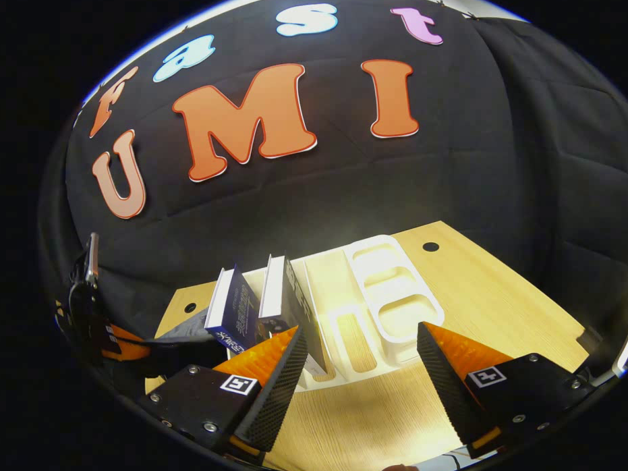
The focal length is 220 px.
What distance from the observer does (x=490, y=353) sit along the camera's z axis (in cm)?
6.7

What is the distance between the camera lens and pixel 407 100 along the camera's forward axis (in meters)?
0.47

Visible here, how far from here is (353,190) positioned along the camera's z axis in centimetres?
62.2

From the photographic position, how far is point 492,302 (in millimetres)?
318

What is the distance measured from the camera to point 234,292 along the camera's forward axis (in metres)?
0.33

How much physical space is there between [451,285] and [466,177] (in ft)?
1.52

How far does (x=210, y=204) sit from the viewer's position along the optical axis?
61.5cm

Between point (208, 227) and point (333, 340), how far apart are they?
1.785 ft

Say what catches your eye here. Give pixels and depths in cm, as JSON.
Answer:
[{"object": "bookshelf", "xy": [392, 293], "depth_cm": 30.9}]

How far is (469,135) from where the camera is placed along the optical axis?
1.706ft

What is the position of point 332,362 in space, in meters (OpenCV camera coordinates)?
(0.023, 0.273, 0.345)

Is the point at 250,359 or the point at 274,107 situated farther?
the point at 274,107

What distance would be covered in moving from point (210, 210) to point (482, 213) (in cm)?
97.8

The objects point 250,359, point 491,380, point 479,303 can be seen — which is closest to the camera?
point 491,380

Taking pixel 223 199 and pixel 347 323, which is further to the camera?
pixel 223 199

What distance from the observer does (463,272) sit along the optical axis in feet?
1.44

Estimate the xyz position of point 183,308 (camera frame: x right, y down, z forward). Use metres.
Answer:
(-0.507, 0.298, 0.660)

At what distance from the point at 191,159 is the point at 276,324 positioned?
53.6 cm
